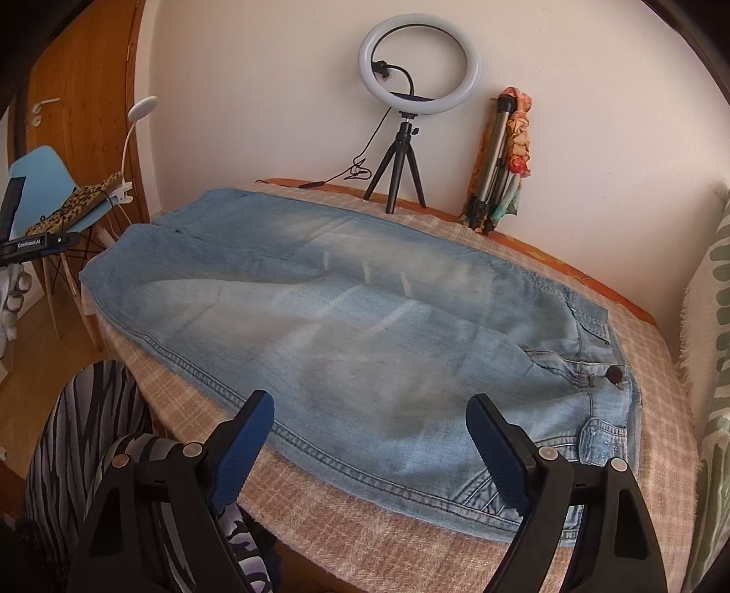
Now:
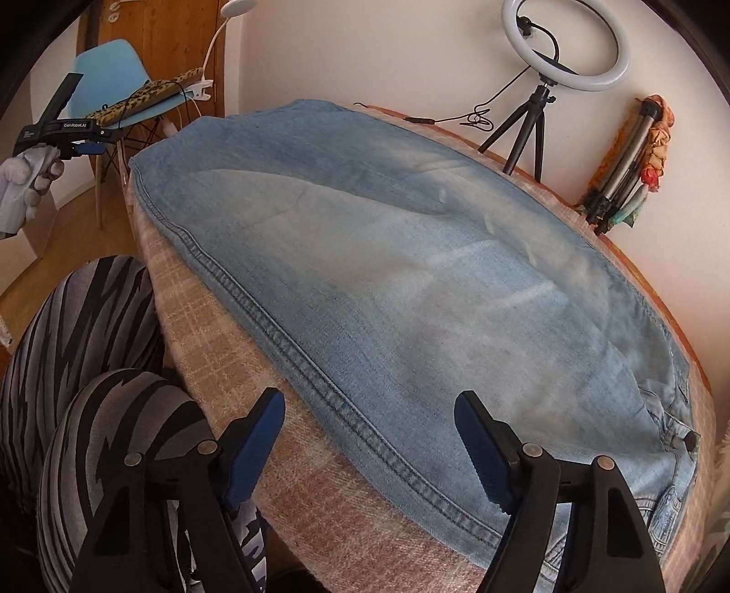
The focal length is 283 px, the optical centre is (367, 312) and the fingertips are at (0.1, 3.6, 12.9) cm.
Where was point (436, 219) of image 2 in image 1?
[313, 284]
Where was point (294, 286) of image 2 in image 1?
[225, 357]
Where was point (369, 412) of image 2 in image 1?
[284, 421]
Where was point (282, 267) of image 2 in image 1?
[217, 346]
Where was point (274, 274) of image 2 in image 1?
[212, 352]
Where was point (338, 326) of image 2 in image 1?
[256, 375]
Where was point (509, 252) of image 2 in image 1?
[372, 290]
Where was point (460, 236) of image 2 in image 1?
[331, 291]
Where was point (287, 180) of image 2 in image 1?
[208, 282]
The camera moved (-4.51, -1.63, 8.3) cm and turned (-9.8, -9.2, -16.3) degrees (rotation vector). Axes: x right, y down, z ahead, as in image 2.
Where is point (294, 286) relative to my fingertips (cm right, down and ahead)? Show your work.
Match in image 1: (225, 357)
Lens distortion: too large to triangulate
Depth by eye ≈ 17.1 cm
Right of the camera = (x − centre x) × depth ÷ focal length = (294 − 367) × 17.1 ÷ 283 = -4.4 cm
Down from the camera = (y − centre y) × depth ÷ focal length = (286 − 312) × 17.1 ÷ 283 = -1.6 cm
From the fingertips = (right, down, depth) − fingertips = (-4.4, -1.6, 17.1) − (0.1, 3.6, 12.9) = (-4.5, -5.2, 4.2) cm
If I closed now, would that point be between the fingertips? no
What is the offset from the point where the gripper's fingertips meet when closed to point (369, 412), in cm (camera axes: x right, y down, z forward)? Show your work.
Match in image 1: (284, 421)
Lens distortion: too large to triangulate
Depth by eye ≈ 13.2 cm
Right of the camera ≈ 0.1 cm
Down from the camera ≈ 4.9 cm
From the fingertips = (right, down, depth) − fingertips = (0.1, 4.9, 13.2) − (0.1, 3.6, 12.9) = (0.0, 1.3, 0.3) cm
If I closed now, would that point be between the fingertips? maybe
